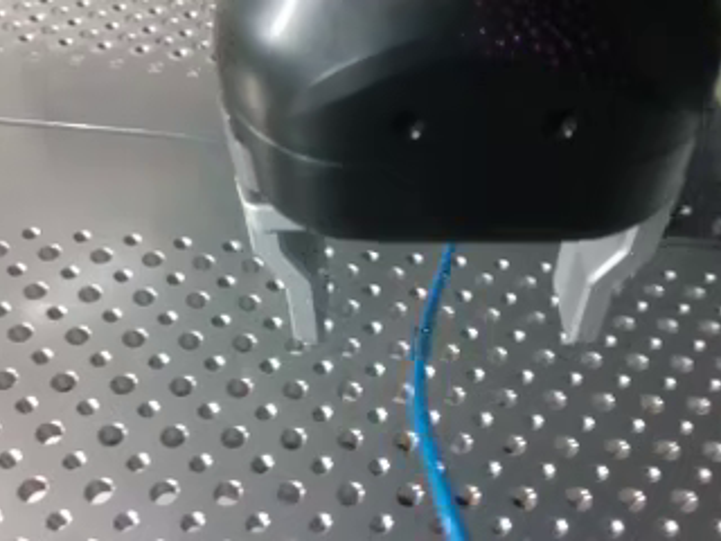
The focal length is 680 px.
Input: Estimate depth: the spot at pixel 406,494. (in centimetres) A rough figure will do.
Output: around 23 centimetres
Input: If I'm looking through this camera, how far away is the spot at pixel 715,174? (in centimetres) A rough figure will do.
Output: around 37 centimetres
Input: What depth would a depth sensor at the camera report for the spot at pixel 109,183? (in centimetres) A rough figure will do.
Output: around 31 centimetres
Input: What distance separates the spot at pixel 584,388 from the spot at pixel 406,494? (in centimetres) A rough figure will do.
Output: around 9 centimetres
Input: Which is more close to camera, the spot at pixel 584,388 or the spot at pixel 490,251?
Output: the spot at pixel 584,388
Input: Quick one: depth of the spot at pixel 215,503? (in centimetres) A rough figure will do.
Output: around 22 centimetres
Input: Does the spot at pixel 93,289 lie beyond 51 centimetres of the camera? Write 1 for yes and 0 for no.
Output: 0
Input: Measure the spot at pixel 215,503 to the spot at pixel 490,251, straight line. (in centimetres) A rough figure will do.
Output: around 16 centimetres
